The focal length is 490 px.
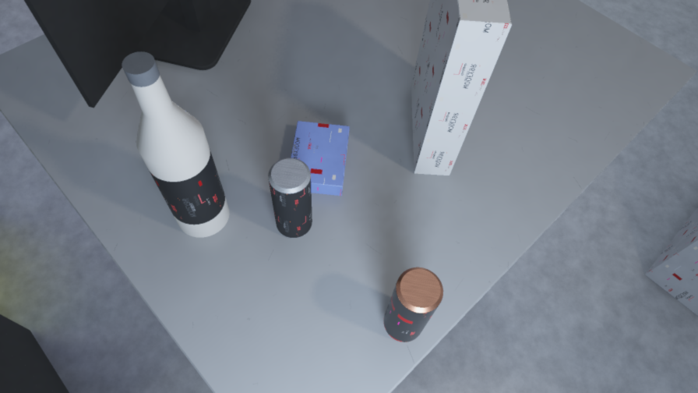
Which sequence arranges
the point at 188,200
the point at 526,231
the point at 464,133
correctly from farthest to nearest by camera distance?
the point at 526,231
the point at 464,133
the point at 188,200

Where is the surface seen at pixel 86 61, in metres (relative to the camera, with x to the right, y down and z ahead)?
(-0.354, -0.181, 0.659)

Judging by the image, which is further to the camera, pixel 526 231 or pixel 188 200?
pixel 526 231

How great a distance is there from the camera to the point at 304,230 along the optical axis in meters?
0.70

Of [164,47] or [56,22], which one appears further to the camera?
[164,47]

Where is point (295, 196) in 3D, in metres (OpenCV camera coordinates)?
(-0.066, 0.000, 0.608)

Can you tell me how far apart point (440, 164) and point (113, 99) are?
0.56 meters

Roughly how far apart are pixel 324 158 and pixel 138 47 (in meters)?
0.42

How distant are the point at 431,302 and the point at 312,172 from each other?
0.29 metres

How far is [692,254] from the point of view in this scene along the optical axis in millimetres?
1456

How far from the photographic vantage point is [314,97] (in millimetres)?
850

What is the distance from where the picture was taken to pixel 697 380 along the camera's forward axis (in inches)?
58.19

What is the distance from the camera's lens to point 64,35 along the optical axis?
0.61 m

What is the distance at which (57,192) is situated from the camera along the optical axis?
1.70m

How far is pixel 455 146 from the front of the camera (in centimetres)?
71.3

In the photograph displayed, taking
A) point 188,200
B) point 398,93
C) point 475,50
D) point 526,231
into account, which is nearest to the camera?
point 475,50

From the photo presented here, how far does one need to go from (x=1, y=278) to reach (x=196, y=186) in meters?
1.32

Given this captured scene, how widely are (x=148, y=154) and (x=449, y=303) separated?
429 mm

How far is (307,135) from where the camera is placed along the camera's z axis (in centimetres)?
77.2

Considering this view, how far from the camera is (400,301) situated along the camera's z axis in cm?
53.6

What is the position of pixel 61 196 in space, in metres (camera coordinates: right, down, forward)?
(-0.996, -0.001, 1.689)

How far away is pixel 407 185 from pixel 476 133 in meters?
0.16

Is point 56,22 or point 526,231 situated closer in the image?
point 56,22
